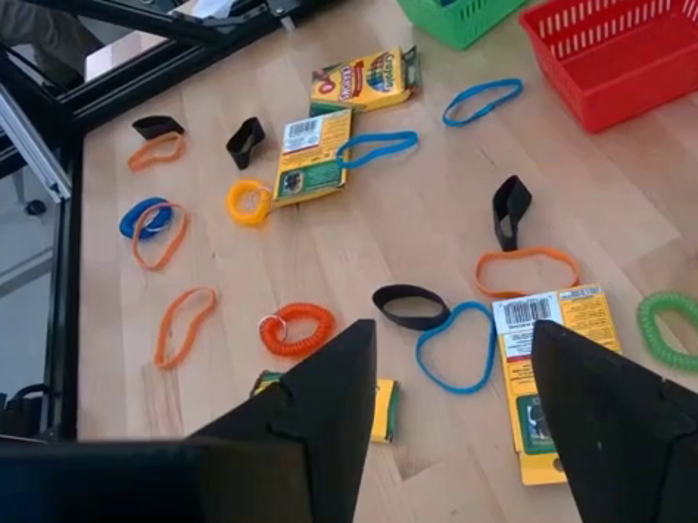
With sorted(objs, key=lambda o: -o.x), would the green coil at pixel 664,301 appear after or before a detection at the image's centre column?
before

Moving the barcode-up box at pixel 573,307 which way, left or right, would make it less off-centre in the picture?
left

To blur out the part of the barcode-up box at pixel 573,307 for privacy, which half of the image can stay sharp, left or right?
left

In the picture, if the green coil at pixel 664,301 slid a little to the right, would the sideways gap between the green coil at pixel 664,301 and the orange coil at pixel 298,311 widen?
yes

